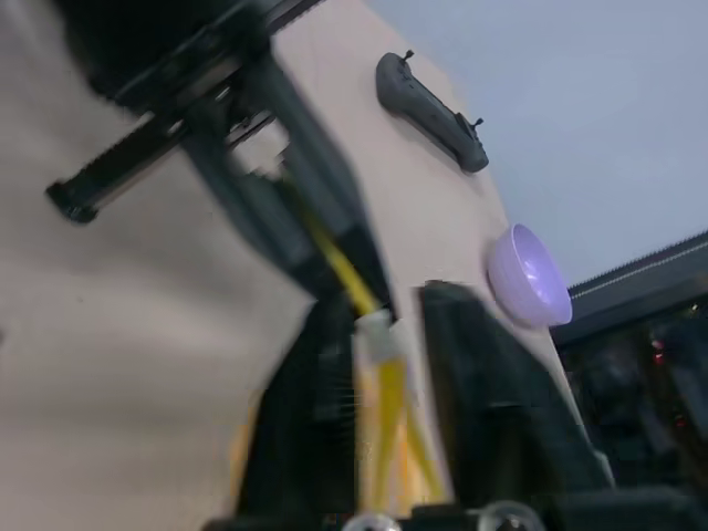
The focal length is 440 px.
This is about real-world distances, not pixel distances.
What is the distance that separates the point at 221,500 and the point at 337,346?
16.3 cm

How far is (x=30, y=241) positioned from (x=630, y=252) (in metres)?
0.786

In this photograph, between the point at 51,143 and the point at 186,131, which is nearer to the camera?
the point at 186,131

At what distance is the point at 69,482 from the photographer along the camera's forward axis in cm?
16.3

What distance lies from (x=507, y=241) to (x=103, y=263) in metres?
0.415

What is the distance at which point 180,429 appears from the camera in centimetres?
19.9

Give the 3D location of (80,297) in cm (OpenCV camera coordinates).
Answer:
(-11.9, 1.5, 19.0)

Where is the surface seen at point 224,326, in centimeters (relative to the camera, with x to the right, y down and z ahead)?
(-6.8, 3.4, 23.7)

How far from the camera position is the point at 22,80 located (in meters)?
0.213

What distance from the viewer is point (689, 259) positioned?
633 millimetres

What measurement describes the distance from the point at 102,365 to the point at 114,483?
48 mm

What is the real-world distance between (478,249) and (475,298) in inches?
19.68

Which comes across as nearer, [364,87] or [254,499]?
[254,499]

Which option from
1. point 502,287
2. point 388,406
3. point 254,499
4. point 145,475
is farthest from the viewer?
point 502,287

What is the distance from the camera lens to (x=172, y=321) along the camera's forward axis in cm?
21.8

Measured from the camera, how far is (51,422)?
0.166m

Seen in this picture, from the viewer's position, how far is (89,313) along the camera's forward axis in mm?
191

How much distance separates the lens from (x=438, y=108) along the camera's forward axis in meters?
0.552

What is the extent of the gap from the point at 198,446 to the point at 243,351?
5.5 centimetres

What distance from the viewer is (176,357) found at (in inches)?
8.32

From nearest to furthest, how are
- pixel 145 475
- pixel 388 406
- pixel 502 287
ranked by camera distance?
pixel 388 406, pixel 145 475, pixel 502 287

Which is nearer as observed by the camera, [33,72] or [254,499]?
[254,499]

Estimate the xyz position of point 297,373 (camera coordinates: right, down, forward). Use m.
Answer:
(-0.009, 0.019, 0.075)
